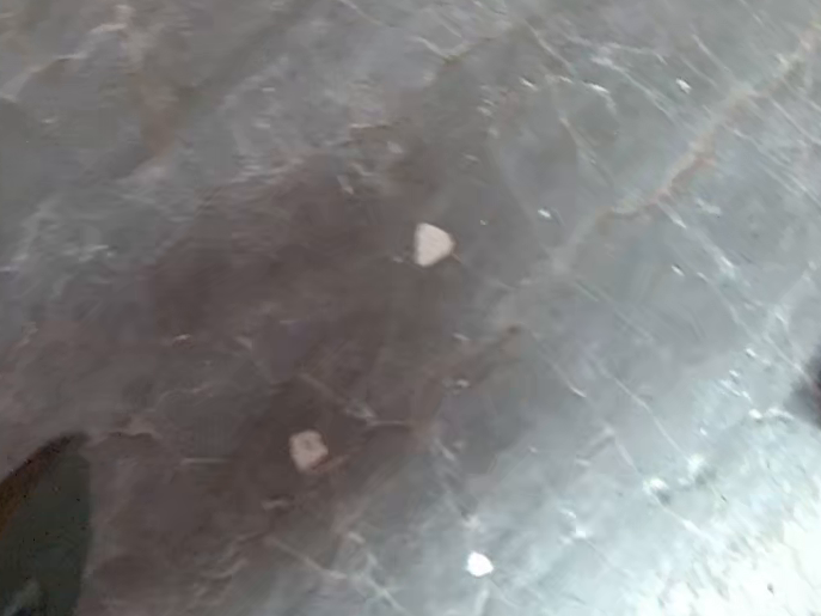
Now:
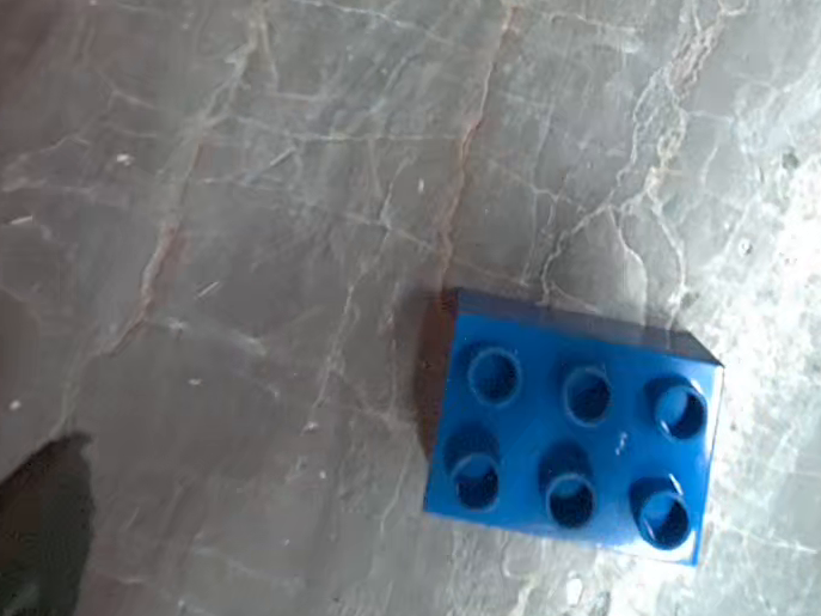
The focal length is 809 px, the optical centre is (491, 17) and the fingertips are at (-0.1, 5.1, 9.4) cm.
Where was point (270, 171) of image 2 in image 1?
[783, 150]
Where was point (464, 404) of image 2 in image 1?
out of view
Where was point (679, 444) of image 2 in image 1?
out of view
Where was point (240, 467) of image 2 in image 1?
[688, 352]
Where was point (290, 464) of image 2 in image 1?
[725, 372]
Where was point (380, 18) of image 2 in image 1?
out of view
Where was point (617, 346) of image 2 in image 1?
out of view
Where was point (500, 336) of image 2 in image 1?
out of view
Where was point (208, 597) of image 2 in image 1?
[630, 439]
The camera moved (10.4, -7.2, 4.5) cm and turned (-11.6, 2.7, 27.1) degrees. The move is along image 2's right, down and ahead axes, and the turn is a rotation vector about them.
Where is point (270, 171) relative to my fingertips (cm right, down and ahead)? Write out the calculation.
Match in image 1: (783, 150)
Lens distortion: small
With the camera's turn undone = (783, 150) rotated by (11.6, -2.7, -27.1) degrees = (733, -146)
Disparity in x = 733 - 270 = 463 px
Pixels from centre = 733 - 491 = 242 px
Depth = (focal length * move right - pixels from centre * move ahead) / disparity = (809 * 10.4 - 242 * 4.5) / 463 = (8413.6 - 1089) / 463 = 7324.6 / 463 = 15.8 cm
Right of the camera: about -4.3 cm
Down from the camera: about 2.8 cm
Offset = (right, down, depth) - fingertips = (-4.3, 2.8, 15.8) - (-0.1, 5.1, 9.4) = (-4.2, -2.3, 6.4) cm
If I closed now, would that point be between the fingertips? no
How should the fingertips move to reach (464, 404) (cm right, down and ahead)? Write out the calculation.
Match in image 1: out of view, so can't triangulate
Depth: about 13.8 cm
Right of the camera: about -0.5 cm
Down from the camera: about 6.2 cm
Offset = (right, down, depth) - fingertips = (-0.5, 6.2, 13.8) - (-0.1, 5.1, 9.4) = (-0.4, 1.1, 4.4) cm
If I closed now, would that point be between the fingertips? no
